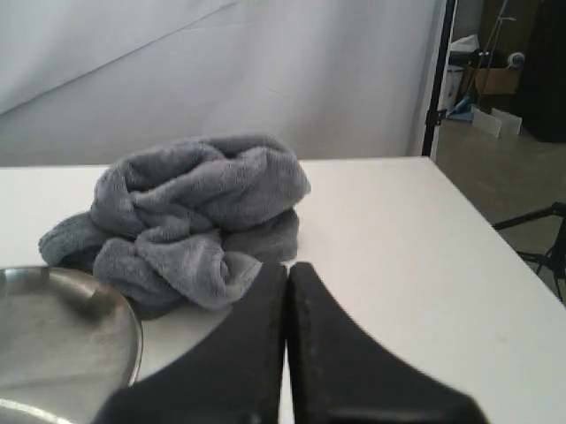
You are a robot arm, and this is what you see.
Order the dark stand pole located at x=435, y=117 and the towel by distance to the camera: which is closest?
the towel

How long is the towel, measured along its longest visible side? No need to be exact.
252 mm

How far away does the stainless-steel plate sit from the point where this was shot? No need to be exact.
371 mm

